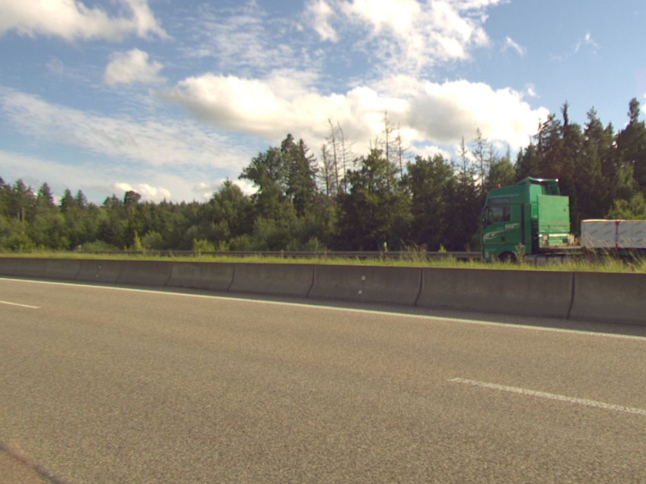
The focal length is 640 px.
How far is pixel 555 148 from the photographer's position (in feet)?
247

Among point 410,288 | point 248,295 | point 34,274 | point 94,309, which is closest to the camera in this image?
point 410,288

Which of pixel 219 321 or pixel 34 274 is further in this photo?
pixel 34 274

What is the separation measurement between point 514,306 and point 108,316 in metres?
7.88

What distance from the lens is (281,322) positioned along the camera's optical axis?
11.5 m

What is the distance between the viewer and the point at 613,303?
9.99 metres

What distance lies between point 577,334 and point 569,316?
5.35ft

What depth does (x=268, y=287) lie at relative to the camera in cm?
1711

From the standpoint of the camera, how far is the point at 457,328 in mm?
10124

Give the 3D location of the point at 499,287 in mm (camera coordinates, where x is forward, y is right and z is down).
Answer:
(11743, 3344, 844)

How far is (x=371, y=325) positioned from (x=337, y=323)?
70 cm

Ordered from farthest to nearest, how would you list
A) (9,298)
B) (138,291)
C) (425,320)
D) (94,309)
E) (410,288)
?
(138,291) → (9,298) → (94,309) → (410,288) → (425,320)

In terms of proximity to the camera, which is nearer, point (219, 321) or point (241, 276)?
point (219, 321)

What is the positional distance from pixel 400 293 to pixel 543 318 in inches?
142

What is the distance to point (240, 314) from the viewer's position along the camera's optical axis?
12.9 meters

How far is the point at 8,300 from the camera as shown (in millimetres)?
18194

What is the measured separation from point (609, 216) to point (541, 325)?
15923 mm

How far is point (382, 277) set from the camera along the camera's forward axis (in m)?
14.1

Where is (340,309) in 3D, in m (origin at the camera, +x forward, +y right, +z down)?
(13.42, 0.41, 1.37)

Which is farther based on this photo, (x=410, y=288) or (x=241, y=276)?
(x=241, y=276)

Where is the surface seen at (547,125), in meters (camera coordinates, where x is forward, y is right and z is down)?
(76.52, 28.09, -14.27)

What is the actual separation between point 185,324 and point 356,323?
3.01 metres

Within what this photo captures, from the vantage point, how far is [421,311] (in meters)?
12.7
